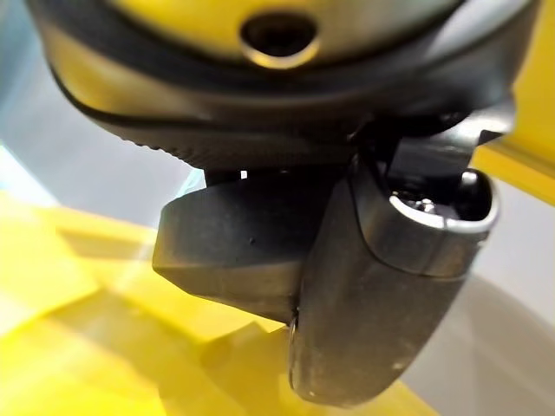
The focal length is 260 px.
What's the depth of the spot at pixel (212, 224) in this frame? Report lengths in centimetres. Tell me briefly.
The spot at pixel (212, 224) sits about 8.2 centimeters away.
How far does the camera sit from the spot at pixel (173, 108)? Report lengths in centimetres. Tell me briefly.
Approximately 5.2 centimeters.
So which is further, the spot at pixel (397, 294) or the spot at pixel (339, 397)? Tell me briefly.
the spot at pixel (339, 397)
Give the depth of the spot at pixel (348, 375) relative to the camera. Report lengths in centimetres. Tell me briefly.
Roughly 8.1 centimeters from the viewpoint.
